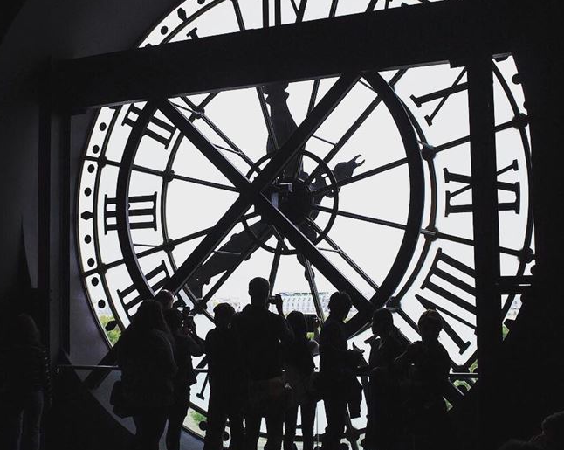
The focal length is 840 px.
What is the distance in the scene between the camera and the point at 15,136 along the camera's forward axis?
5923 mm

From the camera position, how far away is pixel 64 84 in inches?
236

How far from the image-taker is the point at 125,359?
4.39 meters

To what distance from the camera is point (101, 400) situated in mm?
5822

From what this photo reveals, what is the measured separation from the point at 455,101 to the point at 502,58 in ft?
1.40

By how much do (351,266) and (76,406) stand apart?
2130 millimetres

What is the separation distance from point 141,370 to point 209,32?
2.88m

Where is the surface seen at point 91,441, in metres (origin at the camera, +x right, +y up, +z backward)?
(-1.30, -1.47, -5.71)

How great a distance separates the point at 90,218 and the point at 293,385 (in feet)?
8.24

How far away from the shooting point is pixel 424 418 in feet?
12.6

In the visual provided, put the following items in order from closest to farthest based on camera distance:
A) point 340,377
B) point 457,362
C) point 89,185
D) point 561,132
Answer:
1. point 561,132
2. point 340,377
3. point 457,362
4. point 89,185

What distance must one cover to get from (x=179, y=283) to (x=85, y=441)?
1.26 meters

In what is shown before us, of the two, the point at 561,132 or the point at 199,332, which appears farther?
the point at 199,332

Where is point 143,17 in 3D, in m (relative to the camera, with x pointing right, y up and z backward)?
(-1.05, 1.57, -6.39)

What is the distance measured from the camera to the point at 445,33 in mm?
4806

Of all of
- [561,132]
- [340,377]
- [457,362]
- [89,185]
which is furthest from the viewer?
[89,185]

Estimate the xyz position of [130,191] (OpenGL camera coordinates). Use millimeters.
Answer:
(-1124, 246, -6244)

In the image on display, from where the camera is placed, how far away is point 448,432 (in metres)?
3.90

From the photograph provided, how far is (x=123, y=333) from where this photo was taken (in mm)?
4444

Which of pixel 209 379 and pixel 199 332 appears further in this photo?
pixel 199 332

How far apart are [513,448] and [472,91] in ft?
9.56

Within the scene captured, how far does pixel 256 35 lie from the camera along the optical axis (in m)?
5.42
